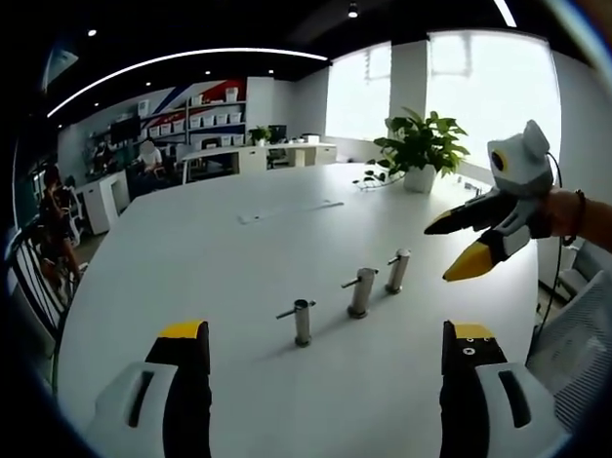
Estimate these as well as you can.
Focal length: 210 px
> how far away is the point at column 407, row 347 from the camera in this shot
184 millimetres.
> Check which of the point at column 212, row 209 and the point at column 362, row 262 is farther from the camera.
The point at column 212, row 209.
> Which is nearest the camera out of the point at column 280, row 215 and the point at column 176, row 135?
The point at column 280, row 215.
